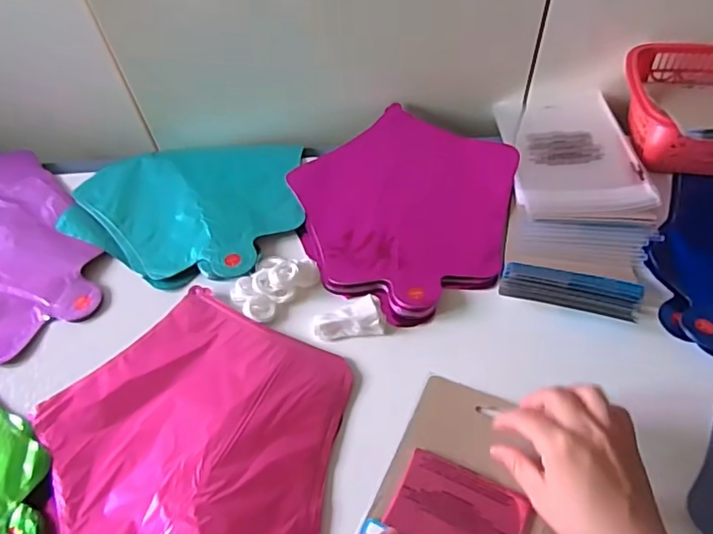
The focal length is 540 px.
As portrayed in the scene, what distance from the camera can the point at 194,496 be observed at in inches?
15.65

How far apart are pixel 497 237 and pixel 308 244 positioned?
0.186 m

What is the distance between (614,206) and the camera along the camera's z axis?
52.5cm

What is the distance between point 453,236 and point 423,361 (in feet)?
0.437

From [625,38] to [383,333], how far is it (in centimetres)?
48.8

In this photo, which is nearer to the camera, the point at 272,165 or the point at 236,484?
the point at 236,484

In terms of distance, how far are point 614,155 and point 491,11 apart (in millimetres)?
246

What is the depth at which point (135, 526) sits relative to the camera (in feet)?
1.290

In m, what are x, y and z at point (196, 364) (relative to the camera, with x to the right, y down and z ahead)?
(-0.138, 0.084, 0.465)

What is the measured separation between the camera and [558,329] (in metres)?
0.464

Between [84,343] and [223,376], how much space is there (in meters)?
0.143

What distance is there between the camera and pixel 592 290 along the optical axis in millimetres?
467

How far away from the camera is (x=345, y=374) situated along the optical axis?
454mm

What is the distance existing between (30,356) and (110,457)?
0.140 m

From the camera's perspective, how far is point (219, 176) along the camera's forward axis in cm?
59.6

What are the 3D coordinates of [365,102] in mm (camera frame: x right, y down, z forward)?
(12, -219, 723)

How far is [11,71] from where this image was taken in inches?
42.66

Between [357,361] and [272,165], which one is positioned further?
[272,165]

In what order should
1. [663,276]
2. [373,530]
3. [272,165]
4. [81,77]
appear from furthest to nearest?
[81,77], [272,165], [663,276], [373,530]

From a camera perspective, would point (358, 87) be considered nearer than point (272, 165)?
No

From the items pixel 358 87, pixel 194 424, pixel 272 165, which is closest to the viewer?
pixel 194 424

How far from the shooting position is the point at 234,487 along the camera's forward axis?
15.80 inches

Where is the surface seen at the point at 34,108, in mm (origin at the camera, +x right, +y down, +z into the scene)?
(-668, -330, 1125)
